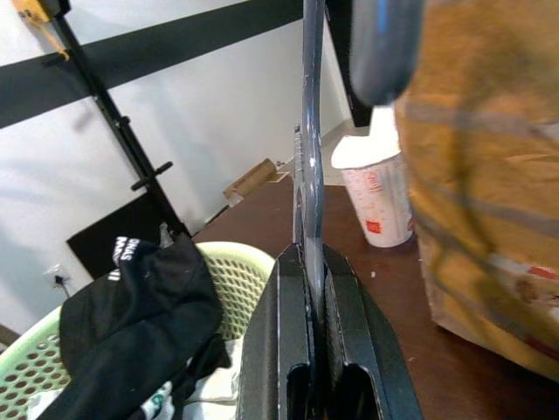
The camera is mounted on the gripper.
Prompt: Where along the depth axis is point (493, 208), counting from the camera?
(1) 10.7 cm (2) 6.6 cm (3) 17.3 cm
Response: (3) 17.3 cm

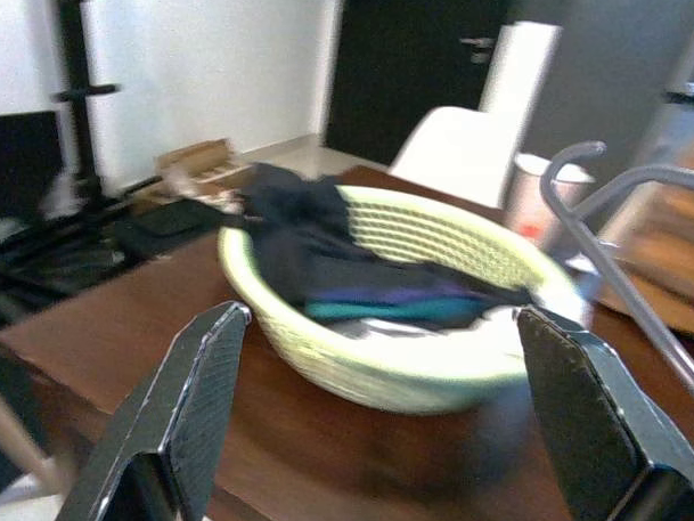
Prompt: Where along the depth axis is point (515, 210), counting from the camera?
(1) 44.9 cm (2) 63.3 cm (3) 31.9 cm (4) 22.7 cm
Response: (2) 63.3 cm

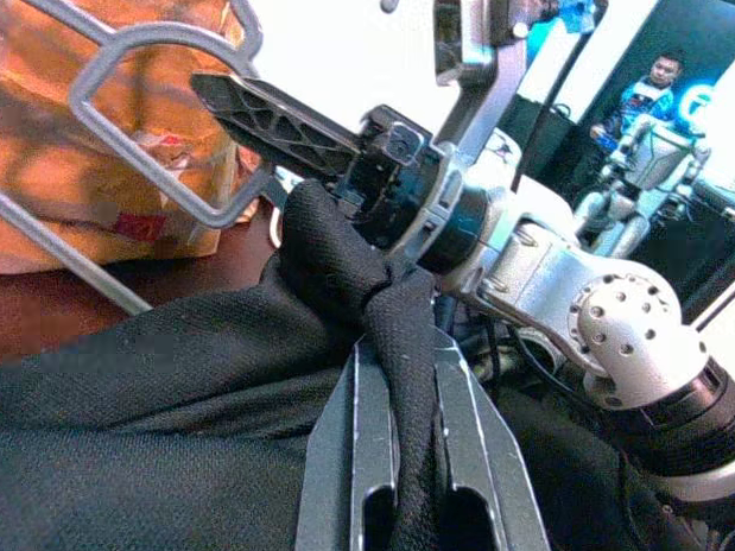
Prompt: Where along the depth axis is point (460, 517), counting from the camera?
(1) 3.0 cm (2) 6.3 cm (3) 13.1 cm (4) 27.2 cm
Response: (2) 6.3 cm

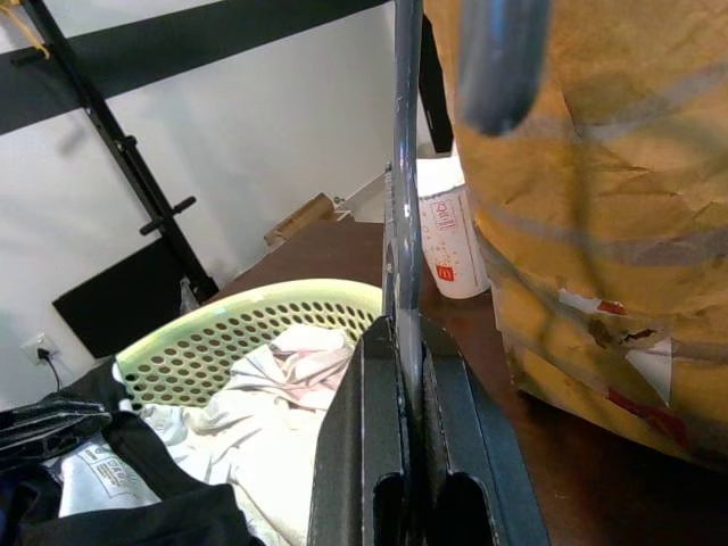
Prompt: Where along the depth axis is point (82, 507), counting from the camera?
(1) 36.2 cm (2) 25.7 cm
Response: (2) 25.7 cm

